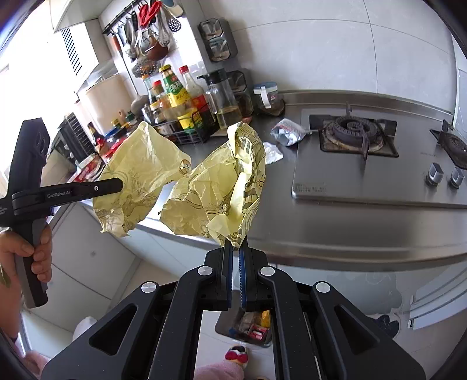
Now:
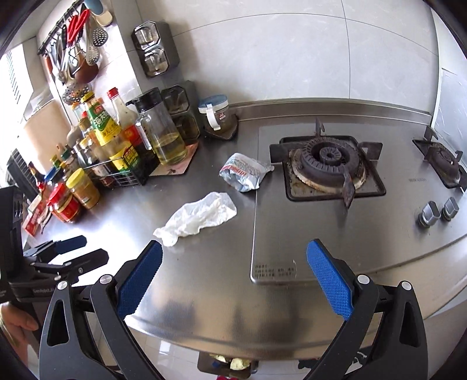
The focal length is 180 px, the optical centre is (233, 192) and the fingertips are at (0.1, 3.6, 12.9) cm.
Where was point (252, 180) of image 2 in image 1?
[295, 134]
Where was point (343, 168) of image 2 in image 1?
[363, 132]
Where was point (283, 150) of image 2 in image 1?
[319, 120]
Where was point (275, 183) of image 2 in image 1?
[312, 142]
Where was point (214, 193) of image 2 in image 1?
[266, 143]
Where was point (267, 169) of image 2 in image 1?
[306, 131]
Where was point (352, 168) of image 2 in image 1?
[370, 134]
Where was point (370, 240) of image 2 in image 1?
[384, 182]
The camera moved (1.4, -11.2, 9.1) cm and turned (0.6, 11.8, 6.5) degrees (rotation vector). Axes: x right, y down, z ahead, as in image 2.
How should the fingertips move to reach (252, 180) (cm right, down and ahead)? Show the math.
Match in image 1: (295, 134)
Lens distortion: too large to triangulate
Estimated depth ≈ 29.2 cm
Right of the camera = (x - centre x) * depth / focal length = (252 - 233) * 29.2 / 180 = 3.1 cm
Down from the camera = (y - centre y) * depth / focal length = (180 - 192) * 29.2 / 180 = -1.9 cm
From the fingertips = (right, down, depth) - fingertips = (3.1, -1.9, 29.2) - (0.1, 3.6, 12.9) = (3.0, -5.5, 16.3) cm
If I closed now, would that point be between the fingertips? no
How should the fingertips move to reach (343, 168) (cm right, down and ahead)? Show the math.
Match in image 1: (363, 132)
Lens distortion: too large to triangulate
Estimated depth ≈ 23.9 cm
Right of the camera ≈ 17.2 cm
Down from the camera ≈ -3.7 cm
From the fingertips = (right, down, depth) - fingertips = (17.2, -3.7, 23.9) - (0.1, 3.6, 12.9) = (17.1, -7.3, 11.0) cm
If I closed now, would that point be between the fingertips? no
